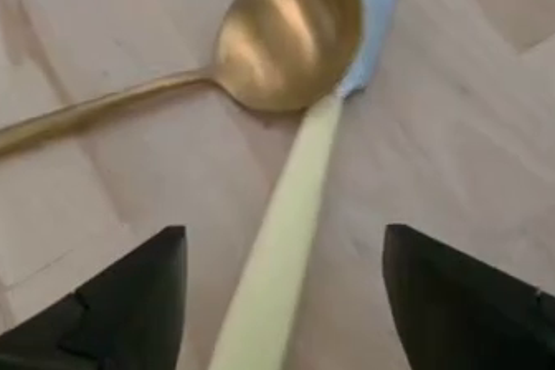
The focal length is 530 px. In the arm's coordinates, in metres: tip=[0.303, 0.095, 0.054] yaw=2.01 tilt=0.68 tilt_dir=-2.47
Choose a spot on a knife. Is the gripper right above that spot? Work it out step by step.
Knife: at (260, 316)
Where the gripper would land: (303, 270)
Error right in the image ≈ -0.013 m
Error up in the image ≈ -0.013 m
Image right, in the arm's axes = (cos(yaw), sin(yaw)) = (cos(2.01), sin(2.01)) = (-0.425, 0.905)
Image up, in the arm's axes = (-sin(yaw), cos(yaw)) = (-0.905, -0.425)
Move = error right * image right + error up * image up = -0.013 * (-0.425, 0.905) + (-0.013) * (-0.905, -0.425) = (0.017, -0.006) m
New position = tip + move = (0.303, 0.095) + (0.017, -0.006) = (0.320, 0.089) m
Distance to move = sqrt(0.017^2 + (-0.006)^2) = 0.018 m
Lined up (within 0.02 m)? 0.018 < 0.02, so yes
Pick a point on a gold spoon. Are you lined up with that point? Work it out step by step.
Gold spoon: at (289, 33)
Where the gripper would land: (303, 270)
Error right in the image ≈ -0.001 m
Error up in the image ≈ 0.076 m
Image right, in the arm's axes = (cos(yaw), sin(yaw)) = (cos(2.01), sin(2.01)) = (-0.425, 0.905)
Image up, in the arm's axes = (-sin(yaw), cos(yaw)) = (-0.905, -0.425)
Move = error right * image right + error up * image up = -0.001 * (-0.425, 0.905) + 0.076 * (-0.905, -0.425) = (-0.068, -0.033) m
New position = tip + move = (0.303, 0.095) + (-0.068, -0.033) = (0.235, 0.062) m
Distance to move = sqrt((-0.068)^2 + (-0.033)^2) = 0.076 m
Lined up (within 0.02 m)? 0.076 >= 0.02, so no
